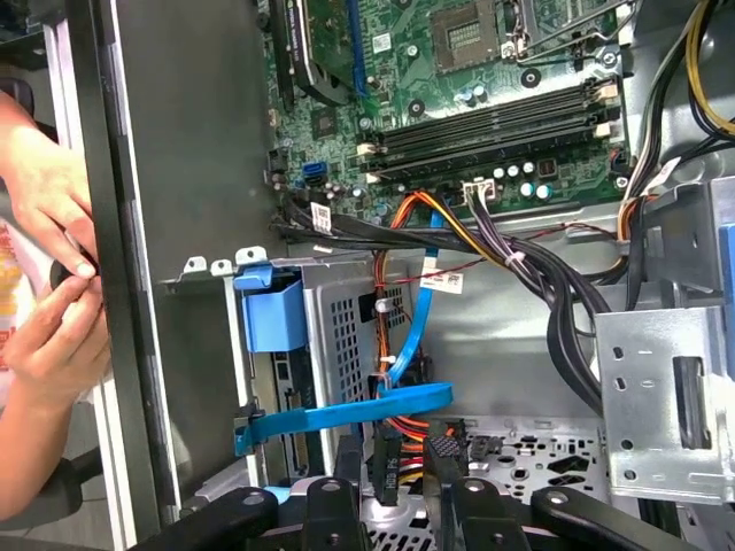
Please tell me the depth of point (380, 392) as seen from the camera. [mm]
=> Roughly 250 mm.
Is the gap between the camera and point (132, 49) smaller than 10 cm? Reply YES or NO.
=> NO
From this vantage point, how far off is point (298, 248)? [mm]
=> Point (298, 248) sits about 368 mm away.
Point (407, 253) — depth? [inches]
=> Estimated at 12.9 in.
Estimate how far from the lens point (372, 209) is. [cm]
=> The camera is 33.0 cm from point (372, 209).
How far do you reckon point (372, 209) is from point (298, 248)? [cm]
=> Around 7.5 cm, point to point.
